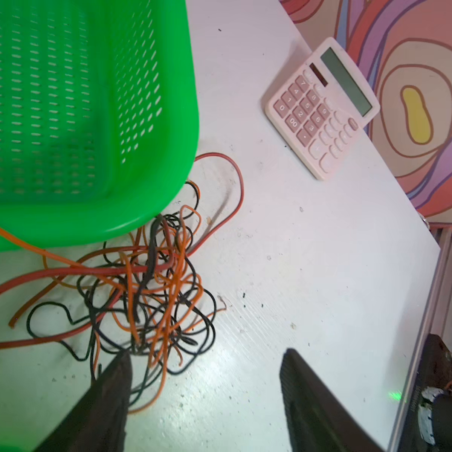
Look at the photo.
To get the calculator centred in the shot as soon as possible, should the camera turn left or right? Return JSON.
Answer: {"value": "right"}
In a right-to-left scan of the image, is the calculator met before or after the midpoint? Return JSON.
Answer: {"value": "before"}
